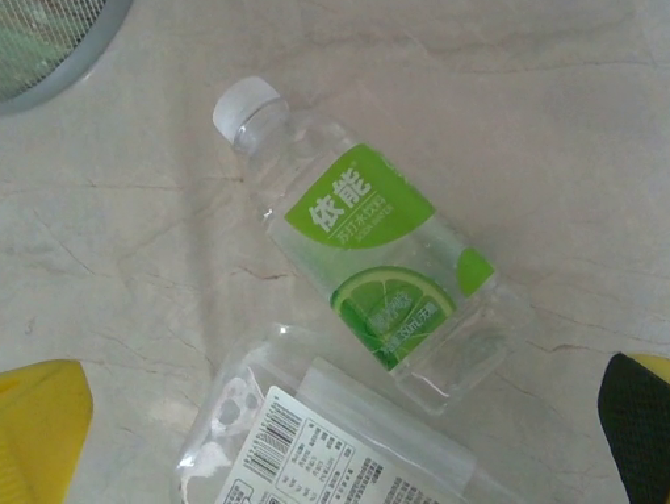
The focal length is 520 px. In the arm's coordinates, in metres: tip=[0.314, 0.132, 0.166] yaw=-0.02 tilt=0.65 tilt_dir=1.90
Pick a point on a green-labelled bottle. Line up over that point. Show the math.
Green-labelled bottle: pixel (377, 267)
Where the gripper would land: (411, 324)
Offset right in the picture ≈ -0.011 m
Offset up in the picture ≈ 0.020 m
Picture right, in the arm's axes = (cos(yaw), sin(yaw)) = (cos(-0.02), sin(-0.02)) = (1.000, -0.020)
Picture up, in the arm's axes = (-sin(yaw), cos(yaw)) = (0.020, 1.000)
Move = offset right · picture right + offset up · picture up = -0.011 · (1.000, -0.020) + 0.020 · (0.020, 1.000) = (-0.011, 0.020) m
Goal = tip + move = (0.314, 0.132) + (-0.011, 0.020) = (0.303, 0.152) m
Length of the move = √((-0.011)² + 0.020²) = 0.023 m
Already lined up (within 0.02 m)? 0.023 ≥ 0.02, so no
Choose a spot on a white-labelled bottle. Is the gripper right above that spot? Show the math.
White-labelled bottle: pixel (317, 458)
Where the gripper would land: (411, 324)
Offset right in the picture ≈ -0.038 m
Offset up in the picture ≈ -0.053 m
Picture right, in the arm's axes = (cos(yaw), sin(yaw)) = (cos(-0.02), sin(-0.02)) = (1.000, -0.020)
Picture up, in the arm's axes = (-sin(yaw), cos(yaw)) = (0.020, 1.000)
Move = offset right · picture right + offset up · picture up = -0.038 · (1.000, -0.020) + (-0.053) · (0.020, 1.000) = (-0.039, -0.052) m
Goal = tip + move = (0.314, 0.132) + (-0.039, -0.052) = (0.275, 0.080) m
Length of the move = √((-0.039)² + (-0.052)²) = 0.065 m
Lined up (within 0.02 m)? 0.065 ≥ 0.02, so no
